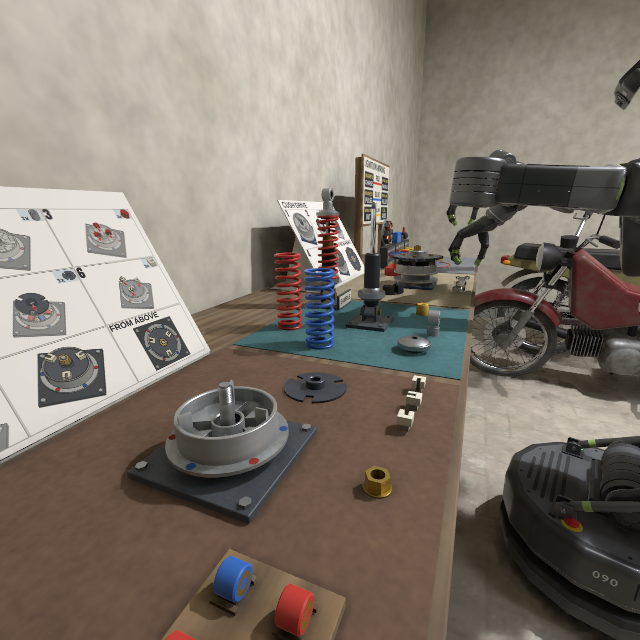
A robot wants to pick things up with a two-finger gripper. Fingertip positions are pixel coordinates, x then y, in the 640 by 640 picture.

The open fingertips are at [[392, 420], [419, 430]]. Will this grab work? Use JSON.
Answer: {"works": true}

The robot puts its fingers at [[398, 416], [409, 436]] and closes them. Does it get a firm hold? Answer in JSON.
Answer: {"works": true}

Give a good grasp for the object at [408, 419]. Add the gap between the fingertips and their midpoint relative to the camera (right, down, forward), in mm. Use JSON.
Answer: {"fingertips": [[386, 421], [423, 429]], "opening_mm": 40, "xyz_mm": [92, 115, 393]}

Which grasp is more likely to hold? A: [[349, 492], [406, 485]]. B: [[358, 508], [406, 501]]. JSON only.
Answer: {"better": "A", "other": "misses"}

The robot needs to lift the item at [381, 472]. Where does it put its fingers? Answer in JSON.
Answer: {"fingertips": [[351, 482], [403, 488]]}

